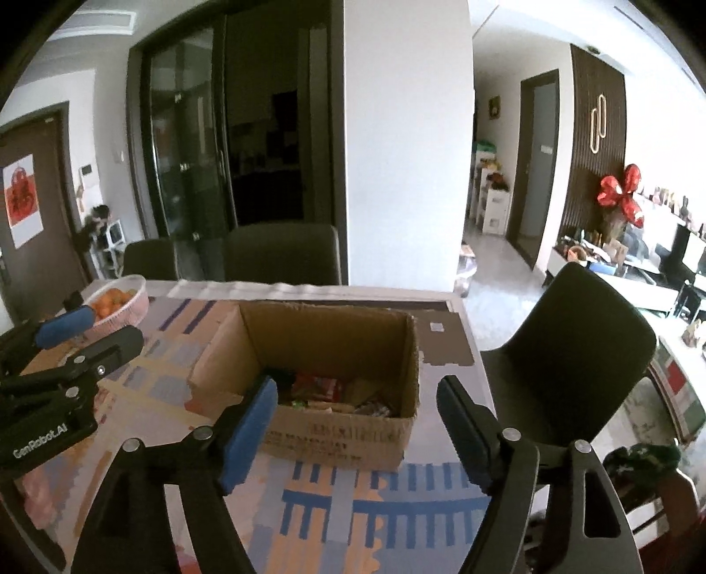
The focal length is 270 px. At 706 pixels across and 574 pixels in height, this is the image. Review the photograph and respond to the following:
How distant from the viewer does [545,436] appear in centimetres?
50.2

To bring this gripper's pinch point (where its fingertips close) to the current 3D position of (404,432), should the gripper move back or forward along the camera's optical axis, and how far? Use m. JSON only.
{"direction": "forward", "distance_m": 0.087}

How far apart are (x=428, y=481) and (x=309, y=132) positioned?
63.74 inches

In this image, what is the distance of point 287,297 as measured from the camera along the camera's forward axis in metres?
0.639

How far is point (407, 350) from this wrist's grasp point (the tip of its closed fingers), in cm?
20.9

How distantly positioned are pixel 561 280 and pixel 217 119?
1.793 m

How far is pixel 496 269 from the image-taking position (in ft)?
7.824

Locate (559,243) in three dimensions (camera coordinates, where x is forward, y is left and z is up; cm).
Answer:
(178.5, -170.5, 50.6)

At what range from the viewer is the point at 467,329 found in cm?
52.9

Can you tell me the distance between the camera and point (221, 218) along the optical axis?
5.114ft

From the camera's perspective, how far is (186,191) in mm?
1472

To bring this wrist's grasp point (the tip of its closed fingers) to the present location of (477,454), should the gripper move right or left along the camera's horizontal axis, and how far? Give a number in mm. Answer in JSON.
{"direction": "right", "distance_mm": 38}

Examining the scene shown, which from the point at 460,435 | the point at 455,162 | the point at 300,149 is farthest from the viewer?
the point at 300,149

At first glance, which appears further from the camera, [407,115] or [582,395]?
[407,115]

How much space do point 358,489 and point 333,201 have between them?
134.3 centimetres

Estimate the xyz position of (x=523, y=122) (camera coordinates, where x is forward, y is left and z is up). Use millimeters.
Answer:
(2214, -1954, 2125)

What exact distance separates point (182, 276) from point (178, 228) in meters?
0.417

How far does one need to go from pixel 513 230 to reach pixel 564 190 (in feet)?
4.438

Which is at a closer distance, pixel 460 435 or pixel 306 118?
pixel 460 435

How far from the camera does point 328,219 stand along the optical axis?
1.497 meters

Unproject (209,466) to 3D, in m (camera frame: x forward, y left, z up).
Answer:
(0.063, 0.044, -0.049)

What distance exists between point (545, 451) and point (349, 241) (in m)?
1.403

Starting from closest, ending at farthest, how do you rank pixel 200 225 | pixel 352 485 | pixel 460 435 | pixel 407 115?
pixel 460 435, pixel 352 485, pixel 407 115, pixel 200 225

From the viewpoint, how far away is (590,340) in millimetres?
451

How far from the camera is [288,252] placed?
2.528 ft

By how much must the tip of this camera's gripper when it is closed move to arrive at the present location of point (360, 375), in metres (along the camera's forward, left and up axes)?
(0.264, -0.004, -0.069)
